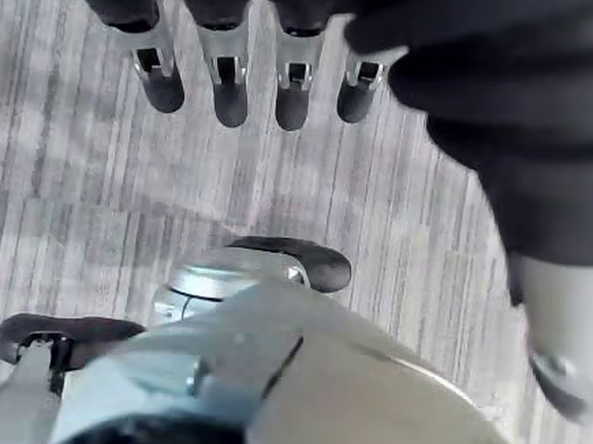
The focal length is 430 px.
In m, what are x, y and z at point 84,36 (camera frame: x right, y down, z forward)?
(-0.258, -0.226, 0.496)

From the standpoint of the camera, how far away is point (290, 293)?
20.0 centimetres

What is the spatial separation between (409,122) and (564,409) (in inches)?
21.26

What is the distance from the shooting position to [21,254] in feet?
1.656

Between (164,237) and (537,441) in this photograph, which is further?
(537,441)

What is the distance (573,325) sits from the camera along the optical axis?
95 millimetres

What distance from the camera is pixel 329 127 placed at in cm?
58.6

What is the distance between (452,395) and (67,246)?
508 millimetres

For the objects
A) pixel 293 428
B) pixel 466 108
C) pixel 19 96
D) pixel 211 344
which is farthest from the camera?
pixel 19 96

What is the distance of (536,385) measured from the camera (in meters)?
0.721

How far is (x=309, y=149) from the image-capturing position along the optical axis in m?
0.581

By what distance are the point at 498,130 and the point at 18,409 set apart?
0.269 meters

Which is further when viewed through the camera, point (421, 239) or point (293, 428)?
point (421, 239)

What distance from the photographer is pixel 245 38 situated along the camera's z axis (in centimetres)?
15.6

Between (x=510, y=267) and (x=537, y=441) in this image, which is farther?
(x=537, y=441)

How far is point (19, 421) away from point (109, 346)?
66 mm

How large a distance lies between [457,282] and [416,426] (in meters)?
0.595

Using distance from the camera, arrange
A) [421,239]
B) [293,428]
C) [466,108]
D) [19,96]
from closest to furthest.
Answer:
[466,108], [293,428], [19,96], [421,239]

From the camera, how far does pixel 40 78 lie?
48.8 centimetres

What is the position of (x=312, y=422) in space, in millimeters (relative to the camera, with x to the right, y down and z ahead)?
(3, 45, 99)

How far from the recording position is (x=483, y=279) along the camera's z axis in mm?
675

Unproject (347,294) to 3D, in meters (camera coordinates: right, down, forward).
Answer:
(0.071, 0.102, 0.615)

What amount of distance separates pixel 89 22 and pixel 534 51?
56.6 cm
